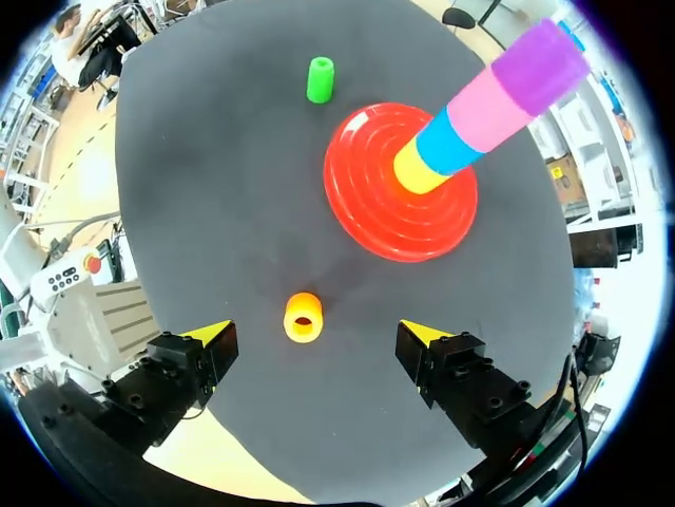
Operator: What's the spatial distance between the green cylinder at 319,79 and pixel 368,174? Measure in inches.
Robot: Approximately 4.4 inches.
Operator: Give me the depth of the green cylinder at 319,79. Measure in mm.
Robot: Approximately 176 millimetres.
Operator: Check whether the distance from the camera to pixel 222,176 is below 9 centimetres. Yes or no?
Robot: No
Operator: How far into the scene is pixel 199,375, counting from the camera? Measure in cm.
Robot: Depth: 6.2 centimetres.
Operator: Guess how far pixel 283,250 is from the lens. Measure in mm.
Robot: 203 millimetres from the camera.
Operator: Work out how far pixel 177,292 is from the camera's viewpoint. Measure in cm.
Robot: Close to 19.4 centimetres.
